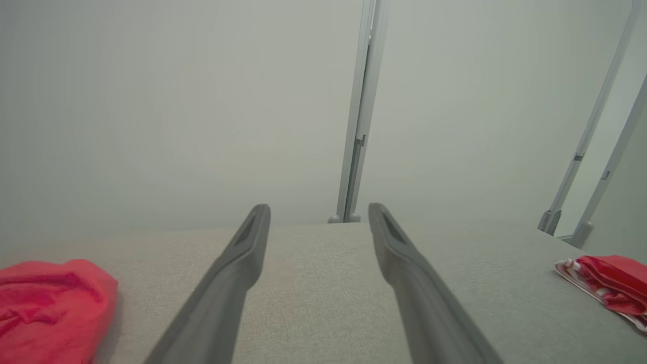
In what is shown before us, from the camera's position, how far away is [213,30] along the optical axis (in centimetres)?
53.7

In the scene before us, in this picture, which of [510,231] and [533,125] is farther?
[533,125]

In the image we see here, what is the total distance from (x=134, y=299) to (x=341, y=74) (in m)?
0.629

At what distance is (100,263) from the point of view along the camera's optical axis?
12.39 inches

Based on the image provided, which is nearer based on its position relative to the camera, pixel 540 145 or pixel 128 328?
pixel 128 328

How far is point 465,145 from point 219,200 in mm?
809

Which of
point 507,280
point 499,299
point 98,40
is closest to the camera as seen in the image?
point 499,299

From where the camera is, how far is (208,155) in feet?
2.070

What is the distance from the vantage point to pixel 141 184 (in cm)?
61.0

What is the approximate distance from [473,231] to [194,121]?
673 mm

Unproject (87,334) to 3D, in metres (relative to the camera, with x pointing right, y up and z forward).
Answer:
(-0.180, -0.109, 0.179)

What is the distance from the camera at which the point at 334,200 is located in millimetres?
784

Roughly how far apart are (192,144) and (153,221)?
0.235 metres

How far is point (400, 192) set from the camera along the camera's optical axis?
84.8 centimetres

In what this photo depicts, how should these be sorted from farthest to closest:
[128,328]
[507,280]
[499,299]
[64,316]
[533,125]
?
1. [533,125]
2. [507,280]
3. [499,299]
4. [128,328]
5. [64,316]

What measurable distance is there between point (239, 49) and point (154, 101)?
229mm

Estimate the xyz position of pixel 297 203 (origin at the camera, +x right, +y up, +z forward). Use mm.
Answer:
(-76, -32, 752)

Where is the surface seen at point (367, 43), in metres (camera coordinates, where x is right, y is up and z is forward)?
(0.117, 0.392, 0.643)

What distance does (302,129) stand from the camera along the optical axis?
67.4 centimetres

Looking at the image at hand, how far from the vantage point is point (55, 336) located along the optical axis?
0.550 feet

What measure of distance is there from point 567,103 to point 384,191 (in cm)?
77.9

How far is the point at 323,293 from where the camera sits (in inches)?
11.50

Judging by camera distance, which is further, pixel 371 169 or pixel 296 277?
pixel 371 169
